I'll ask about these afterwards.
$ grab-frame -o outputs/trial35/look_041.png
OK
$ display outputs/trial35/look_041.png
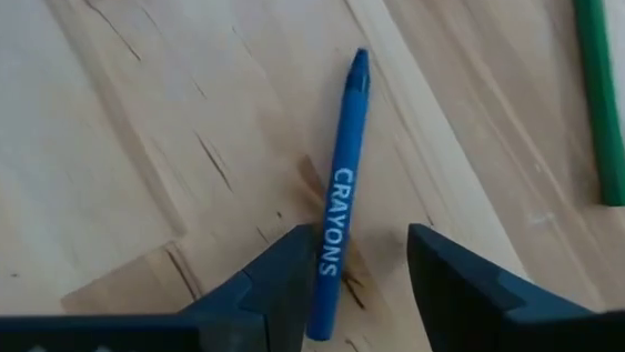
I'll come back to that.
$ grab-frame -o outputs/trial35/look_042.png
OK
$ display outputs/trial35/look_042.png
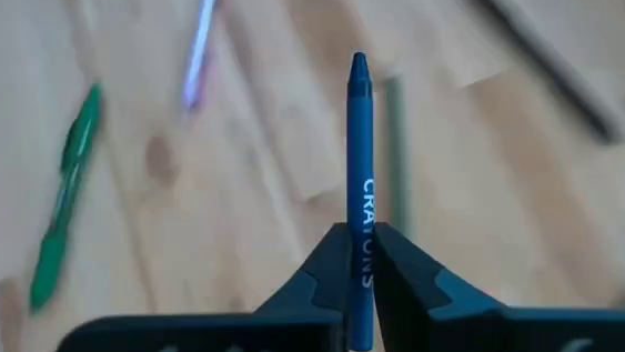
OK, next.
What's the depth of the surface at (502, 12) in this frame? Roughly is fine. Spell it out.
twenty-four centimetres

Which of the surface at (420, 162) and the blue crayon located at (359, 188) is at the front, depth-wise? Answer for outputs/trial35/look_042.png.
the blue crayon located at (359, 188)

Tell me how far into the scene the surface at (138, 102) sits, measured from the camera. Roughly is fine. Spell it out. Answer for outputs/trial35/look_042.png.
twenty-four centimetres

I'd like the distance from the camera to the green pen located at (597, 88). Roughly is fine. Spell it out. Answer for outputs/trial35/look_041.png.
eleven centimetres

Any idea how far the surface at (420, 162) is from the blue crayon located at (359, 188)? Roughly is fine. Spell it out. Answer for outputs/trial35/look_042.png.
thirteen centimetres

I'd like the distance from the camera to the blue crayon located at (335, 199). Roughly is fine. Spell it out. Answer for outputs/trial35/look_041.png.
ten centimetres

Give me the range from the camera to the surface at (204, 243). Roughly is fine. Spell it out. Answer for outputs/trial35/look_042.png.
twenty-one centimetres

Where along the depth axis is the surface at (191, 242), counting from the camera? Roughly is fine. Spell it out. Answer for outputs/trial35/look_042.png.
twenty-one centimetres

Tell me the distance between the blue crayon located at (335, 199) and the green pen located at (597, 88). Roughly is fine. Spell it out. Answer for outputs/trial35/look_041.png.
nine centimetres

